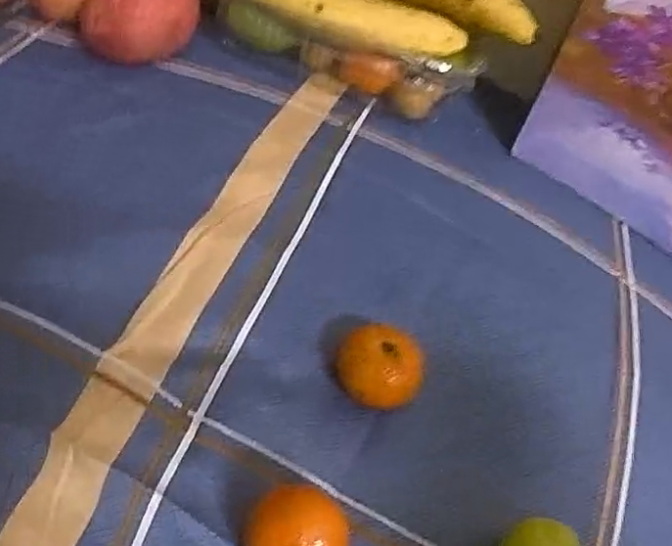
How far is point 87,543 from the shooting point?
0.18 m

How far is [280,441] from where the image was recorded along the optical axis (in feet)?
0.74

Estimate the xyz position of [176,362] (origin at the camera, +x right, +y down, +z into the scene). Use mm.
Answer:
(-64, 36, 235)

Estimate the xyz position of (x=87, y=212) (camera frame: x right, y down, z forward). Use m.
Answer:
(-0.117, -0.033, 0.273)

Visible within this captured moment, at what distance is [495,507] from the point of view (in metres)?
0.24

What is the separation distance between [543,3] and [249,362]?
0.38 m

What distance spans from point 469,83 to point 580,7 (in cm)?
9.9

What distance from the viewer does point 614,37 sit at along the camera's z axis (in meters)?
0.35

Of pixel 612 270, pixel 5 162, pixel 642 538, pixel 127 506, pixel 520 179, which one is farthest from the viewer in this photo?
pixel 520 179

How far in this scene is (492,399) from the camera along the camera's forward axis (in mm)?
271

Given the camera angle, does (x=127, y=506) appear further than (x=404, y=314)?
No

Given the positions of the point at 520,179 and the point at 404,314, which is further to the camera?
the point at 520,179

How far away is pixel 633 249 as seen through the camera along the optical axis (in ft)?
1.30

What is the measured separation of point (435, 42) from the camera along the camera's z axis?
1.230ft

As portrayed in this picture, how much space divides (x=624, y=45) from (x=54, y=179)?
36.1 centimetres

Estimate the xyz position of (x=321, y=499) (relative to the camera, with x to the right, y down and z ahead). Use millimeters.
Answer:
(-4, 75, 189)

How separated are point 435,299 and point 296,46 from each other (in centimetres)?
21.1

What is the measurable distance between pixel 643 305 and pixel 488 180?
12.7 centimetres

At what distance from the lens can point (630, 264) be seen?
0.38m

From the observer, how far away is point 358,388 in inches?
9.39

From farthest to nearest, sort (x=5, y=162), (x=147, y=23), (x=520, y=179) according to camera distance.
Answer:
(x=520, y=179) > (x=147, y=23) > (x=5, y=162)

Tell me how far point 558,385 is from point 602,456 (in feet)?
0.14
